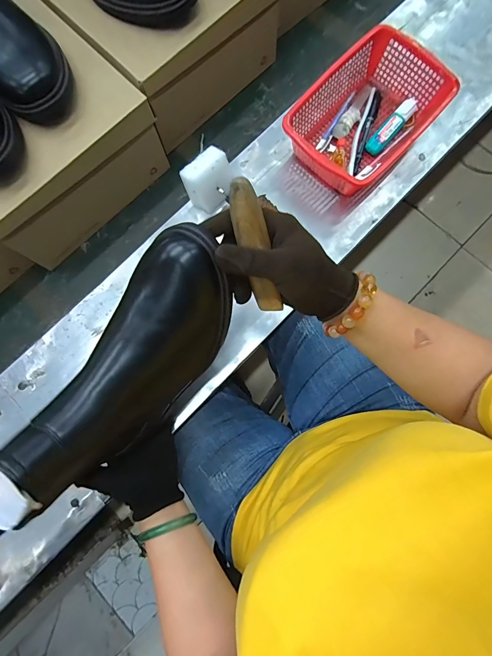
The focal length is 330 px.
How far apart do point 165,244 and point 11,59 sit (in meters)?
0.325

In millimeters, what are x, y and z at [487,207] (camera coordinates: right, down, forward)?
(957, -477, 1301)

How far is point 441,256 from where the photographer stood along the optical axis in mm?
1286

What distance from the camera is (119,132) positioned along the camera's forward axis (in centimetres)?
41.9

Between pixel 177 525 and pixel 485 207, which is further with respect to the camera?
pixel 485 207

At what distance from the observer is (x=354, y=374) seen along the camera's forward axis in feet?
1.524

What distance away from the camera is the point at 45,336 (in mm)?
474

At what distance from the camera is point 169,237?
0.259 m

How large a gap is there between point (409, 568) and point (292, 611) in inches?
3.01

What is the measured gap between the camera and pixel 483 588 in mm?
168

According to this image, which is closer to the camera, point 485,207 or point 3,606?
point 3,606

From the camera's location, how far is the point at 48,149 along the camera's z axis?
0.401 meters

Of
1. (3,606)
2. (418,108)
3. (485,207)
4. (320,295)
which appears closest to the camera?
(320,295)

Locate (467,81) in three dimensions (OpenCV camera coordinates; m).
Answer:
(0.362, -0.403, 0.536)

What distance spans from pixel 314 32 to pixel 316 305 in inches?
22.24

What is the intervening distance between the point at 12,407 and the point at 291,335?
0.411 meters

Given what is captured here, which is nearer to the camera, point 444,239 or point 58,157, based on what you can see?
point 58,157

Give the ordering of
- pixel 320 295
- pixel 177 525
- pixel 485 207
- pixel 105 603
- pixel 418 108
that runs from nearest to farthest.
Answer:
pixel 320 295 < pixel 177 525 < pixel 418 108 < pixel 105 603 < pixel 485 207

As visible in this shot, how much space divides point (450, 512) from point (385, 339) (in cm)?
14.5

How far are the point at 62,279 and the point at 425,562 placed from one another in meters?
0.544

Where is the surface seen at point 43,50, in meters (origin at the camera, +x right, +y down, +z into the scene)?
(-0.235, -0.322, 0.381)

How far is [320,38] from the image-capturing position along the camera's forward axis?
1.854 ft

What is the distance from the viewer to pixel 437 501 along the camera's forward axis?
200mm
